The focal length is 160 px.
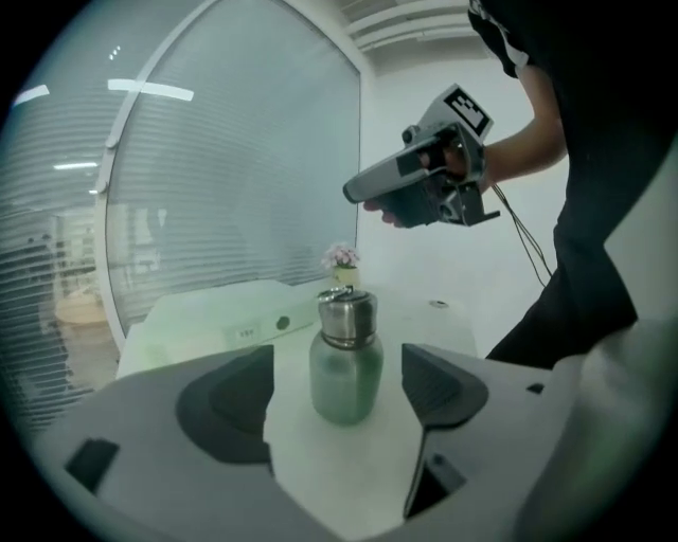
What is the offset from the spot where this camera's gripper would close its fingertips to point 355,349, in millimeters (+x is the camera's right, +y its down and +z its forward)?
(4, 9, 6)

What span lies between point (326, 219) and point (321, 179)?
0.19 m

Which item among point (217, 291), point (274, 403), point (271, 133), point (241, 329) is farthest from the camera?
point (271, 133)

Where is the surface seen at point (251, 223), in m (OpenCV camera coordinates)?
(-0.285, -0.147, 0.468)

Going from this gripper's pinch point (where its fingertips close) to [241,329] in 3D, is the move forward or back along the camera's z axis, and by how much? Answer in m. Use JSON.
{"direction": "forward", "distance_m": 0.116}

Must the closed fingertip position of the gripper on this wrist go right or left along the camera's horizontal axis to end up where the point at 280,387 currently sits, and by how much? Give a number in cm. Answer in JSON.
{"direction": "left", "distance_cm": 8.4}

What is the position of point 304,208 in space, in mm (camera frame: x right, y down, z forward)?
(-145, -253, 626)

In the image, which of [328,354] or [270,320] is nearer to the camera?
[328,354]

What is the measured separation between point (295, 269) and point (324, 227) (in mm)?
246

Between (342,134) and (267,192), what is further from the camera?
(342,134)

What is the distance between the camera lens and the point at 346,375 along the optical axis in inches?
4.43

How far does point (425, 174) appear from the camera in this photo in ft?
0.40

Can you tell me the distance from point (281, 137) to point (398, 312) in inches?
28.28

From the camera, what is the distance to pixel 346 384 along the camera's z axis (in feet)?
0.37

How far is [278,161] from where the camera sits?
48.8 centimetres

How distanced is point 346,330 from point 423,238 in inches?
30.37

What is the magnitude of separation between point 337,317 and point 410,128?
22.2 cm

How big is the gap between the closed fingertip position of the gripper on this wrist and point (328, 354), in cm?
2.4

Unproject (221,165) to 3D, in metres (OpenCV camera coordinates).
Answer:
(-0.338, -0.298, 0.348)

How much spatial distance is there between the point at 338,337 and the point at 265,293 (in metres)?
0.30

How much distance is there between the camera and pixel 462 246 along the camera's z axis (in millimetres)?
634

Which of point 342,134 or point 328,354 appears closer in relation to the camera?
point 328,354

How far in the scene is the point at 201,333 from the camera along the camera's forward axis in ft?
0.59

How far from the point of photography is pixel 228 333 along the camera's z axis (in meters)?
0.21

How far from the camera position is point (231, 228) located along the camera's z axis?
416 mm

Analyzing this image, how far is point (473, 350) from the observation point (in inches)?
8.95

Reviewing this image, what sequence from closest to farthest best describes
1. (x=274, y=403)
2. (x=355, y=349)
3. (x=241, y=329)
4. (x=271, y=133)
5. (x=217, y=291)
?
(x=355, y=349) → (x=274, y=403) → (x=241, y=329) → (x=217, y=291) → (x=271, y=133)
